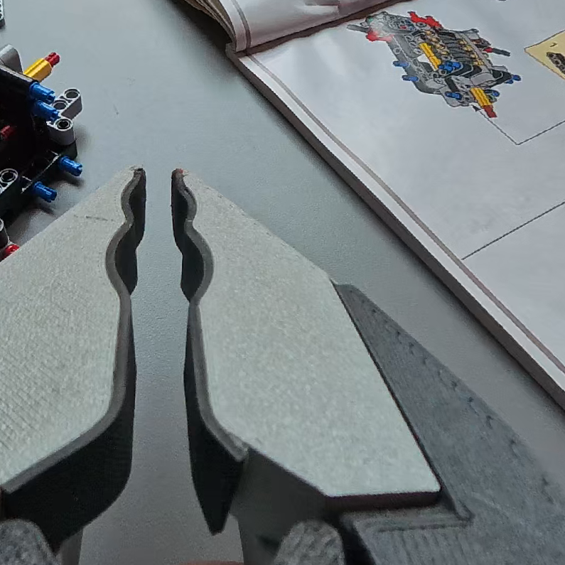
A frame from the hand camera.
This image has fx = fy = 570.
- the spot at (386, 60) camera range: 26.7 cm
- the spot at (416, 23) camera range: 28.4 cm
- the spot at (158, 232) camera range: 20.3 cm
